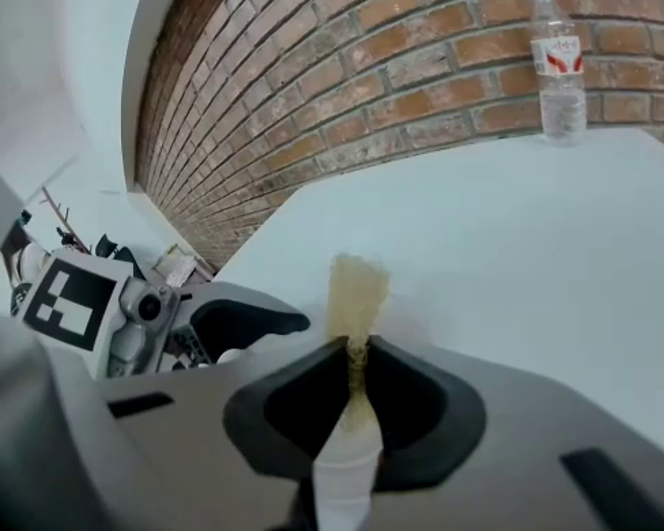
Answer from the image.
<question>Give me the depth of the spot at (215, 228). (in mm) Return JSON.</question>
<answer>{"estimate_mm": 1235}</answer>
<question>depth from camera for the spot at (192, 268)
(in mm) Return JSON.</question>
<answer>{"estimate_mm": 1806}</answer>
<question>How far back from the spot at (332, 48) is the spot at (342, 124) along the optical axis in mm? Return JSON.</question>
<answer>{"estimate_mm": 122}</answer>
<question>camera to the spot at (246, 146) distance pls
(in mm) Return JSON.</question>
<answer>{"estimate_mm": 560}</answer>
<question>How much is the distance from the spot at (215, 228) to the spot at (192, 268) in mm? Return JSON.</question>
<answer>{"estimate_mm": 860}</answer>
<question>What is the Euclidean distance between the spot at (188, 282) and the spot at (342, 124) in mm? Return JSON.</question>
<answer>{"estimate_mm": 2018}</answer>
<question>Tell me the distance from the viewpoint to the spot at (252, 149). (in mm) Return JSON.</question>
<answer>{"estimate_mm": 560}</answer>
